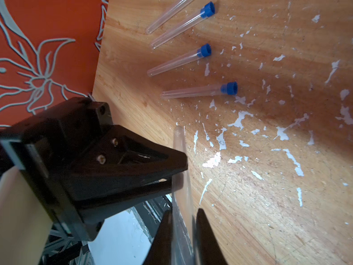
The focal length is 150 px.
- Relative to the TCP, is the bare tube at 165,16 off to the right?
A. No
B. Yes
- A
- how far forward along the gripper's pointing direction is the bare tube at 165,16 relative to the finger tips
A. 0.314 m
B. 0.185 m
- A
